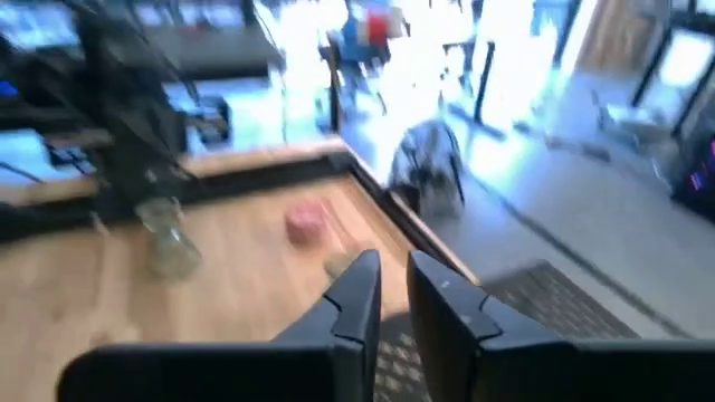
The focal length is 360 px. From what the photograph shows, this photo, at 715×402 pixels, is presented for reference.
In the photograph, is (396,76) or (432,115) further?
(396,76)

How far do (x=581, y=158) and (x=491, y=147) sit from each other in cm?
70.2

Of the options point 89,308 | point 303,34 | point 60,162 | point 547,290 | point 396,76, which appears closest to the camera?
point 547,290

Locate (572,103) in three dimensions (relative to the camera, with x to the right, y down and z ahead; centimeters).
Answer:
(228.2, -107.9, 395.1)

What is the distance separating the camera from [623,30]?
4534 mm

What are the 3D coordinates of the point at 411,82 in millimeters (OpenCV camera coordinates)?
(511, -1298, 3933)

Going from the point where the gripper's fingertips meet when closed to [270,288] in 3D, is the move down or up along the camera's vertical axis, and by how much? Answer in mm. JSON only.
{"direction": "down", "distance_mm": 92}

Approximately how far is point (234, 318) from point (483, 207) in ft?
6.651

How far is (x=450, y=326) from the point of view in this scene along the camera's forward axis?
0.070m

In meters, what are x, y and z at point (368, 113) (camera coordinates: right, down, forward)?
(0.033, -0.834, 3.431)

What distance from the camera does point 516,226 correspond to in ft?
6.837

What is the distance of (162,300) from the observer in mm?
433

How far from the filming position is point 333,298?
0.239 ft

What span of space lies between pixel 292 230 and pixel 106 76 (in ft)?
0.935

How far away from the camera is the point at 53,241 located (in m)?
0.510

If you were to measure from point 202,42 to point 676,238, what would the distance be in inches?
99.96

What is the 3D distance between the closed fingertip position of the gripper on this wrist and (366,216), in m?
0.487

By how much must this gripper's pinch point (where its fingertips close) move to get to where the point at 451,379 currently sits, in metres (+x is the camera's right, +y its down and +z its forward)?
(0.006, 0.016, -0.039)

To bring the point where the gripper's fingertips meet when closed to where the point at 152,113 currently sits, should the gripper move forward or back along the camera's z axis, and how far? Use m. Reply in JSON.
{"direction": "forward", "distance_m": 0.278}

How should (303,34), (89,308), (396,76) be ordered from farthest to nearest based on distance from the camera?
(396,76), (303,34), (89,308)

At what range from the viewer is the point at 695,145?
7.341 ft

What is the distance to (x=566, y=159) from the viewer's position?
2851 mm

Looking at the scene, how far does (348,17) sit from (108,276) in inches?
85.66

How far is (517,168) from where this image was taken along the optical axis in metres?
2.682

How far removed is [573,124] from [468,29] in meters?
1.459

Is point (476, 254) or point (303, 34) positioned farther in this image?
point (303, 34)
